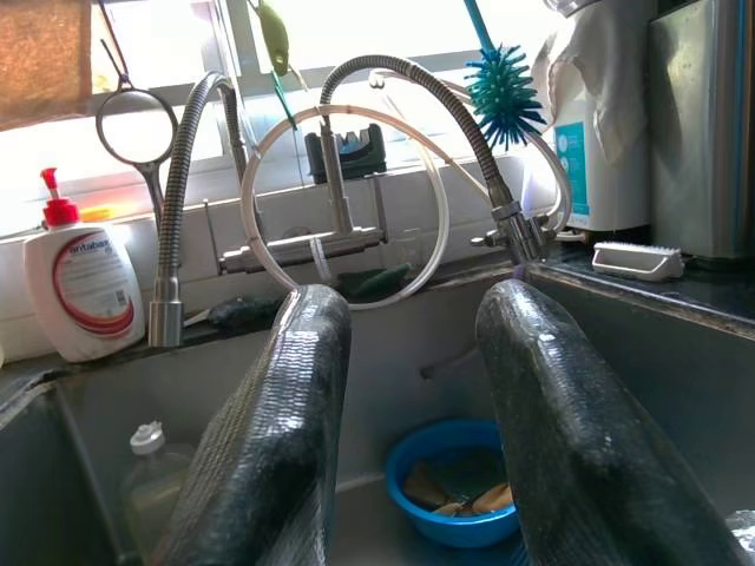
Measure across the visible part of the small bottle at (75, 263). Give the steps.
Actual span ≈ 18.8 cm
Edge pixels: (46, 170), (104, 355)
Apparent span = √((104 − 46)² + (355 − 170)²) = 194 px
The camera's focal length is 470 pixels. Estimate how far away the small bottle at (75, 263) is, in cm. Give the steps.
Distance = focal length × actual span ÷ apparent span = 470 × 18.8 ÷ 194 = 45.5 cm
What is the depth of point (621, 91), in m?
0.456
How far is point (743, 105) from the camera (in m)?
0.385
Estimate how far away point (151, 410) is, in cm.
48.8
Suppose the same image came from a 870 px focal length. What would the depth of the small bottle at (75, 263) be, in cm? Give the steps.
Distance = focal length × actual span ÷ apparent span = 870 × 18.8 ÷ 194 = 84.3 cm
